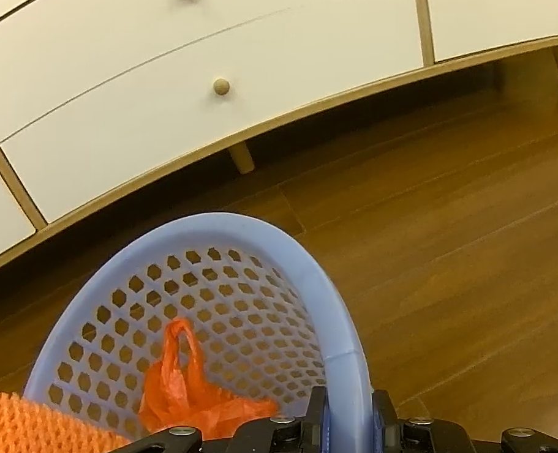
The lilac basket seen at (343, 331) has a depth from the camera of 4.7 inches.
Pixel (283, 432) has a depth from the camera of 3.6 inches.
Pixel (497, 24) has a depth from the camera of 28.8 inches.
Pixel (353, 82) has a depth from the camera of 29.6 inches.
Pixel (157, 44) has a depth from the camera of 23.4 inches.
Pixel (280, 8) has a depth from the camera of 25.3 inches.
